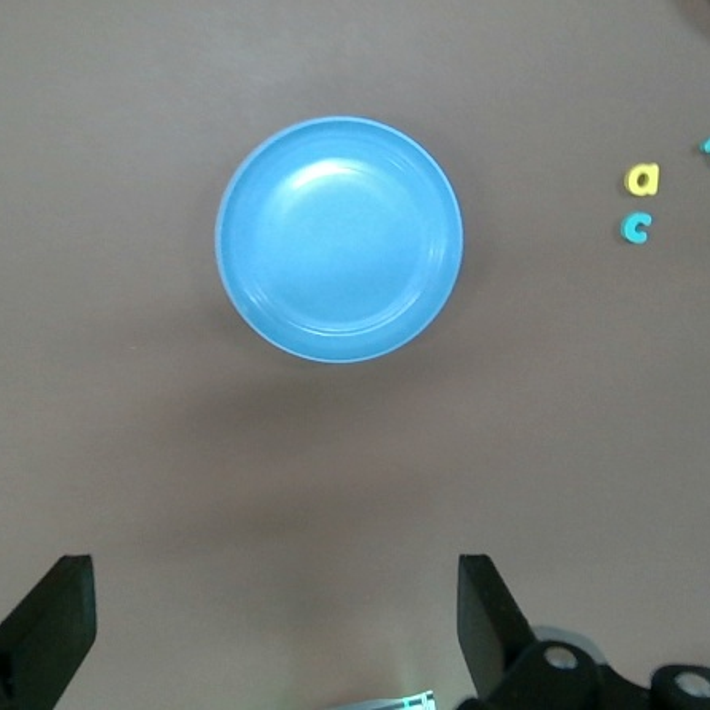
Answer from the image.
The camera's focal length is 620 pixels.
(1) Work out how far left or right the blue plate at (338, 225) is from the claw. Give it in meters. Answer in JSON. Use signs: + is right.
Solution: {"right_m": 0.027}
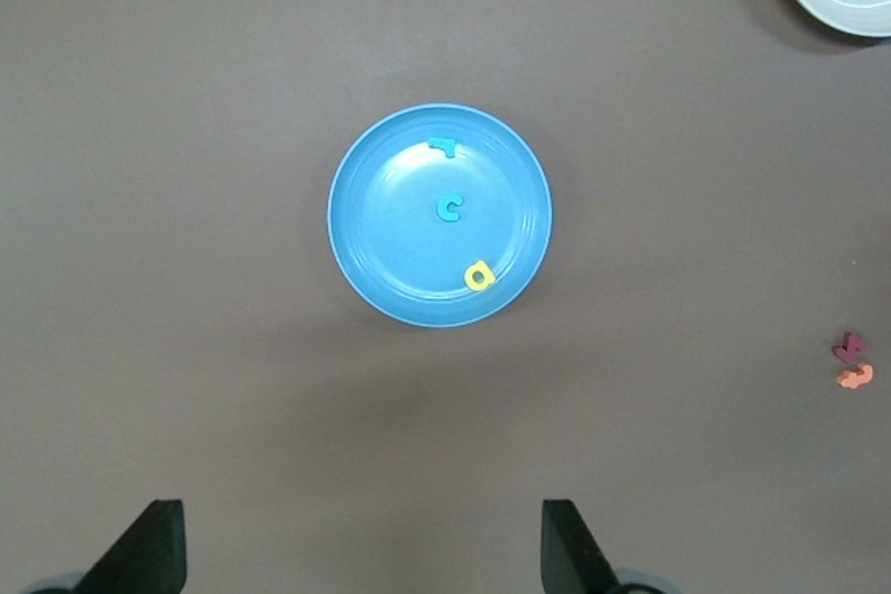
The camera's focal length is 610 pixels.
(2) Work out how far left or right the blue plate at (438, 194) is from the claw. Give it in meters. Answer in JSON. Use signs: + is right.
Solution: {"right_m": 0.041}
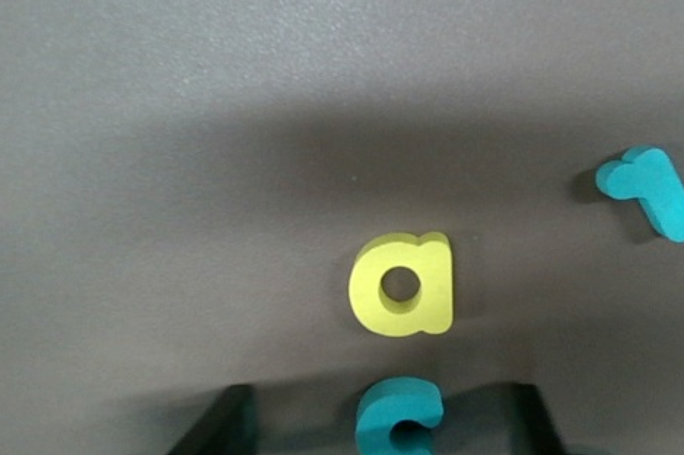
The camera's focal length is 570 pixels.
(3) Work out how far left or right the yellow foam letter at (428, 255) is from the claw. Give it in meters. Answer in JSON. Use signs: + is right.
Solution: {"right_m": 0.013}
